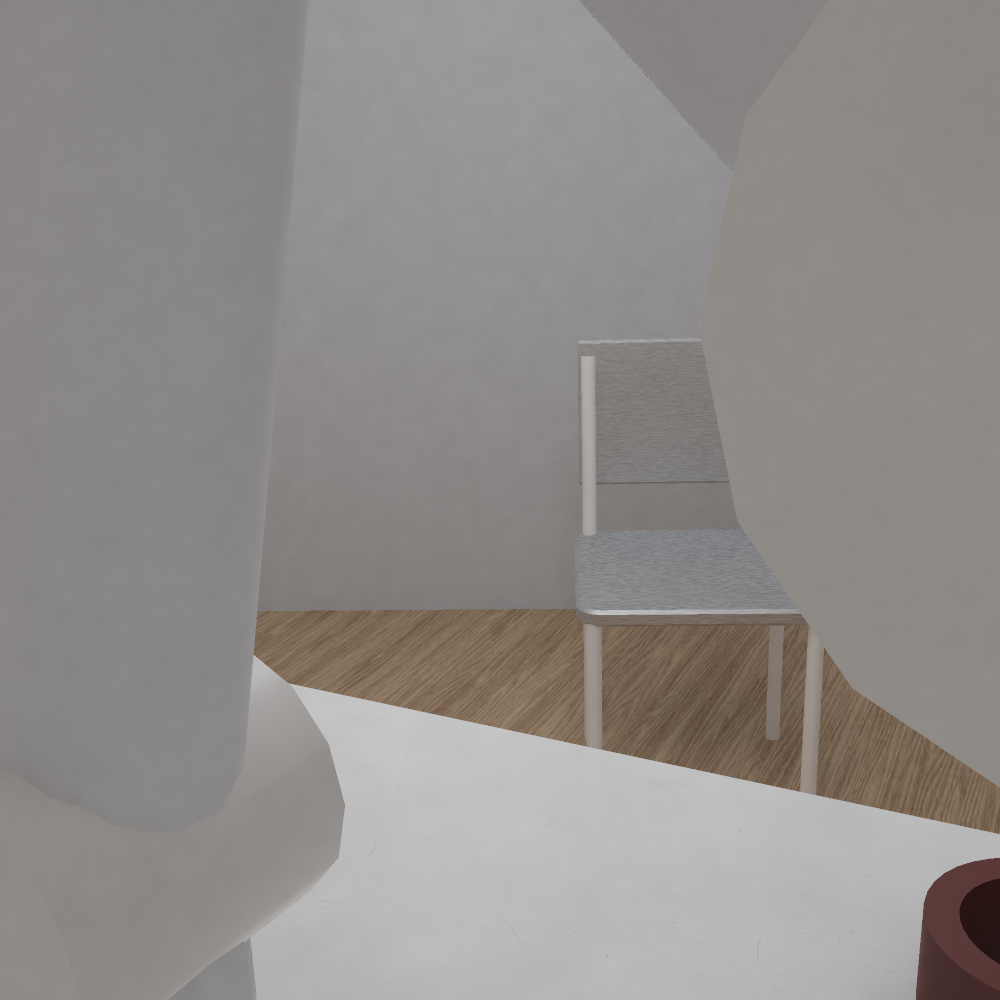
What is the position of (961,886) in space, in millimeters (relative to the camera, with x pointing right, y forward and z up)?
(211, 561, -176)

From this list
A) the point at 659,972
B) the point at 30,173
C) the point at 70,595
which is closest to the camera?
the point at 30,173

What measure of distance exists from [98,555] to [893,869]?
48.9 cm

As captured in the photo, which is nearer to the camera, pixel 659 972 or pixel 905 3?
pixel 905 3

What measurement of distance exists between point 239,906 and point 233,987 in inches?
1.67

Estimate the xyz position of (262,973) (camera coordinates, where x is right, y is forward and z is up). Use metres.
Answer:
(-0.114, 0.591, -0.228)

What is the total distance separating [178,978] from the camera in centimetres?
38.7

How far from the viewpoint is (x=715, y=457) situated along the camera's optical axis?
2406mm

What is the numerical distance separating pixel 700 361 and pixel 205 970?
2.042m

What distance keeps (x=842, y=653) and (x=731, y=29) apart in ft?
0.273

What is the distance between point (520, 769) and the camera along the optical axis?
0.764 m

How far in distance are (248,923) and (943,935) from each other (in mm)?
303

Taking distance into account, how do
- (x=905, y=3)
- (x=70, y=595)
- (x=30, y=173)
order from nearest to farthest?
(x=905, y=3) → (x=30, y=173) → (x=70, y=595)

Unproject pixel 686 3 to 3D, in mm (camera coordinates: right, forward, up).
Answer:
(25, 167, 68)

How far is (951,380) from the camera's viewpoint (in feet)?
0.427

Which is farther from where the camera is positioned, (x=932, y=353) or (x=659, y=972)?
(x=659, y=972)

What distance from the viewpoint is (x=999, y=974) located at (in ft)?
1.655

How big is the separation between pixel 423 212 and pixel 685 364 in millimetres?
933

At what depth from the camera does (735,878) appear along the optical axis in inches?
25.63

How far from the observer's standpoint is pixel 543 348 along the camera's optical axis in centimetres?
306.2

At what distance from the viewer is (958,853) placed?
66.6 centimetres

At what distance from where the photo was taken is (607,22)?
19.0 cm

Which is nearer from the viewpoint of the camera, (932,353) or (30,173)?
(932,353)
